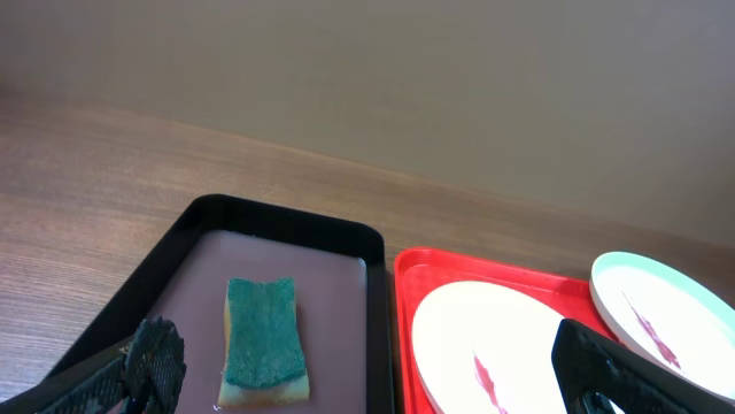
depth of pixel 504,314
35.9 centimetres

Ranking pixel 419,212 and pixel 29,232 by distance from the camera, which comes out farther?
Pixel 419,212

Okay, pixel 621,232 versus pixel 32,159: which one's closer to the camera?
Pixel 32,159

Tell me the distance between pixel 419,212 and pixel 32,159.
45.6 centimetres

